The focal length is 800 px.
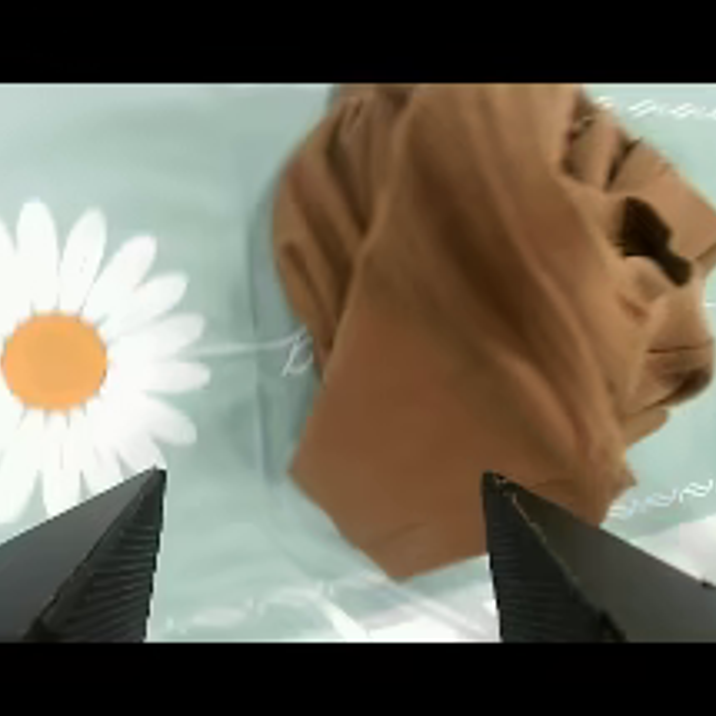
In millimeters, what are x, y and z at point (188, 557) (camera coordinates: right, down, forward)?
(-68, 80, 316)

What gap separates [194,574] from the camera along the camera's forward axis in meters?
0.32

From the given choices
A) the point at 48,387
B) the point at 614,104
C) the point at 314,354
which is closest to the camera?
the point at 48,387

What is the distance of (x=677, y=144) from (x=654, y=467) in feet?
0.62

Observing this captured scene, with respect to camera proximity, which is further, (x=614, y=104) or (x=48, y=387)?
(x=614, y=104)

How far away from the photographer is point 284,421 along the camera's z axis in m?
0.34

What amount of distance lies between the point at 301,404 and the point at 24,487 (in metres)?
0.12

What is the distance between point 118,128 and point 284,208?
71mm

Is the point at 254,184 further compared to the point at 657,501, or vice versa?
the point at 657,501

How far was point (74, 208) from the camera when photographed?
0.964ft

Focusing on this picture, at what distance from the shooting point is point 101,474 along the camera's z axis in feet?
0.98

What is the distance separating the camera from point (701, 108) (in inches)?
19.31

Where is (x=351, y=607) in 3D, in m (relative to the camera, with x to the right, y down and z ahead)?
(-0.003, 0.113, 0.358)

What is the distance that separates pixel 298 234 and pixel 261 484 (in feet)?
0.34

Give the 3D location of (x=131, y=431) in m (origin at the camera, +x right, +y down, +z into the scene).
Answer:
(-0.087, 0.028, 0.304)

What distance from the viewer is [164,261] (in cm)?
31.2

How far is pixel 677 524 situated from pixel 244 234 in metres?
0.32

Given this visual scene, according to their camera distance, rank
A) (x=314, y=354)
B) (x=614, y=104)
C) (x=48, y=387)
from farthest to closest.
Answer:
(x=614, y=104) → (x=314, y=354) → (x=48, y=387)

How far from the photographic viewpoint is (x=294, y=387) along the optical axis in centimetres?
34.2

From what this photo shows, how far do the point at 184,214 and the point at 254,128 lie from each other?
1.97 inches

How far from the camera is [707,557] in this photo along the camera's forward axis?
1.637ft

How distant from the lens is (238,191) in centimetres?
32.9
